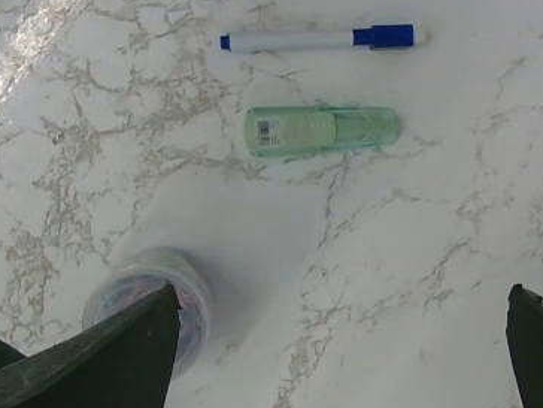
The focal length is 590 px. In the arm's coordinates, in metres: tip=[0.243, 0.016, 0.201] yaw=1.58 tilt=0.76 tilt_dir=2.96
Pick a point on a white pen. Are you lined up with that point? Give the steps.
White pen: pixel (305, 38)
Spot straight below the gripper: (285, 222)
Gap right in the image ≈ 0.012 m
Gap up in the image ≈ 0.102 m
Image right, in the arm's axes = (cos(yaw), sin(yaw)) = (cos(1.58), sin(1.58)) = (-0.009, 1.000)
Image up, in the arm's axes = (-sin(yaw), cos(yaw)) = (-1.000, -0.009)
Move = gap right · image right + gap up · image up = 0.012 · (-0.009, 1.000) + 0.102 · (-1.000, -0.009) = (-0.102, 0.011) m
Target = tip + move = (0.243, 0.016) + (-0.102, 0.011) = (0.141, 0.027) m
Distance to move = √((-0.102)² + 0.011²) = 0.103 m
Lined up (within 0.02 m)? 0.103 ≥ 0.02, so no
